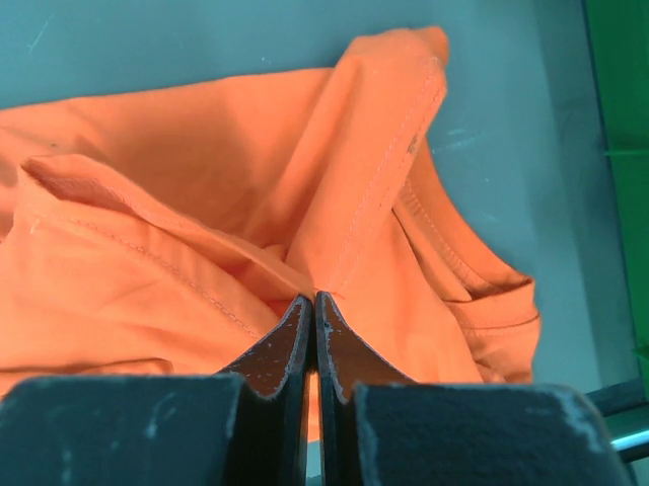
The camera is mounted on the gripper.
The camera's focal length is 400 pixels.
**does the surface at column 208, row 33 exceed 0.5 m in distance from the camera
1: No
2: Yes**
1

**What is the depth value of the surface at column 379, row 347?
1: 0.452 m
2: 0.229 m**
2

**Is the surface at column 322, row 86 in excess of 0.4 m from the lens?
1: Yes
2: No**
2

